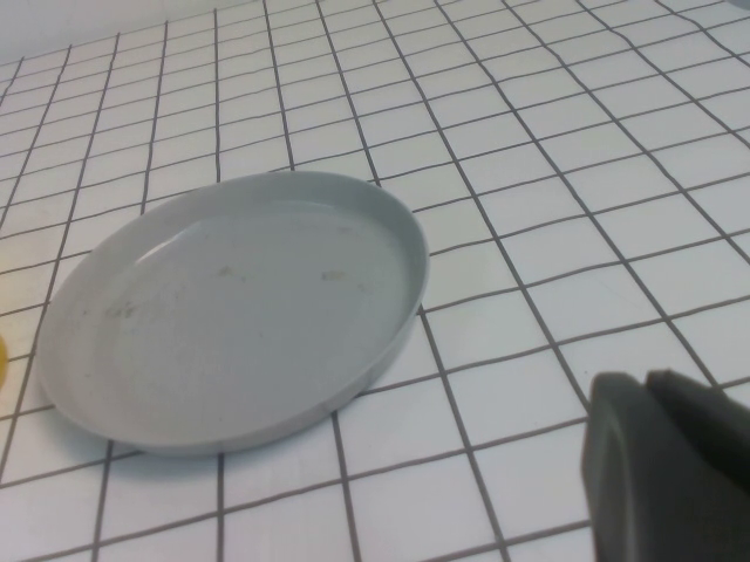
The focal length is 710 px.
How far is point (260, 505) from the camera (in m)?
0.27
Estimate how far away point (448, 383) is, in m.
0.30
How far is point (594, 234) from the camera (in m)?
0.35
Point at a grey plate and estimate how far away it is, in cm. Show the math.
Pixel: (233, 316)
Edges: (40, 380), (427, 251)
Apparent size = √((427 − 40)² + (380 − 251)²) = 408 px
Real size ≈ 18.7 cm
Depth = focal length × real size / apparent size = 710 × 18.7 / 408 = 32.5 cm
